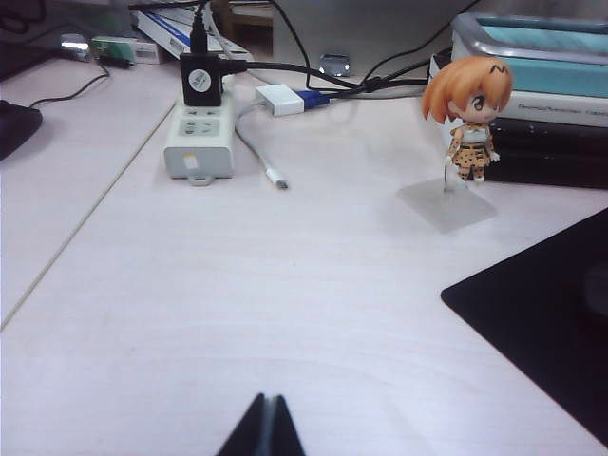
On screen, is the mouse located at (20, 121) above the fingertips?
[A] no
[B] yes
[B] yes
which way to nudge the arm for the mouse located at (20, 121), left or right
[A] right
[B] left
[B] left
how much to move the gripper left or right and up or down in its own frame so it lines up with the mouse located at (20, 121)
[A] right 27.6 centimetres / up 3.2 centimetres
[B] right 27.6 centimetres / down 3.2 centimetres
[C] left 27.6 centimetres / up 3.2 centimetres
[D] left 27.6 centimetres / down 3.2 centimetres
[D] left 27.6 centimetres / down 3.2 centimetres
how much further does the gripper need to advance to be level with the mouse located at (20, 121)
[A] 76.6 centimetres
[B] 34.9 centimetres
[B] 34.9 centimetres
